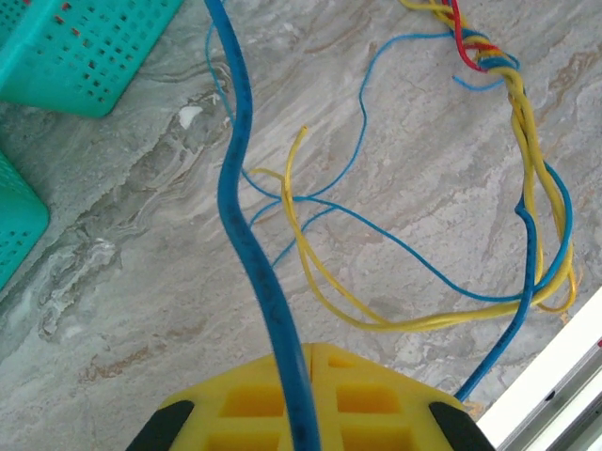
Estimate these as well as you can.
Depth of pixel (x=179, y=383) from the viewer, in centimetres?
26.4 centimetres
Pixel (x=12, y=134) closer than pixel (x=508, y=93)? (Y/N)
N
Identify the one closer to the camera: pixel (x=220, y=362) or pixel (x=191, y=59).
Pixel (x=220, y=362)
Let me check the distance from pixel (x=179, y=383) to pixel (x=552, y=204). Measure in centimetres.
26.8 centimetres
